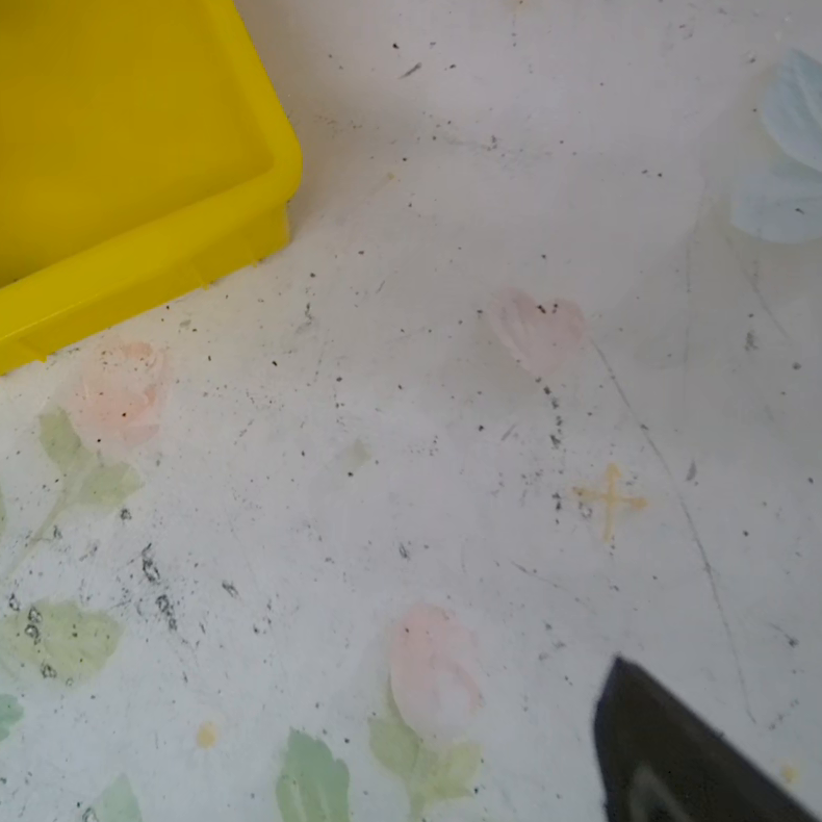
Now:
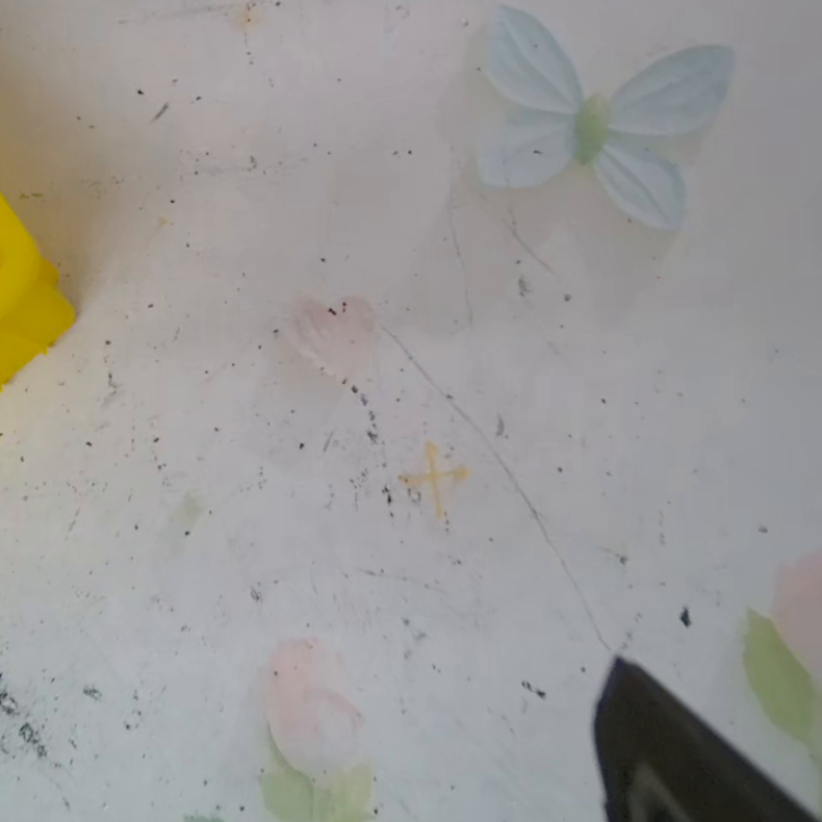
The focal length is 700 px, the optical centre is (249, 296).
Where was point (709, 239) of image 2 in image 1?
out of view
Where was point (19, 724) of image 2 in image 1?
[157, 593]
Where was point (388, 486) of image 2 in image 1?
[560, 493]
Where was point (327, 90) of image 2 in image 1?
[585, 91]
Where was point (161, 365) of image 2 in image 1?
[360, 311]
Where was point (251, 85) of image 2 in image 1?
[507, 67]
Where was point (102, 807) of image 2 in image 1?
[218, 693]
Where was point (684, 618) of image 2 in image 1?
out of view
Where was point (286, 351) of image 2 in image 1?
[486, 333]
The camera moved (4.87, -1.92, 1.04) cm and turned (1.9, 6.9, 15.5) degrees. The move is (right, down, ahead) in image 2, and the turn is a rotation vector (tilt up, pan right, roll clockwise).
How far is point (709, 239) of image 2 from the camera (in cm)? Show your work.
In image 1: out of view, so can't triangulate
Depth by eye ≈ 28.3 cm
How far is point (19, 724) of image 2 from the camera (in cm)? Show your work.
In image 1: (157, 593)
Lens distortion: small, but non-square pixels can throw off triangulation
Depth by eye ≈ 26.1 cm
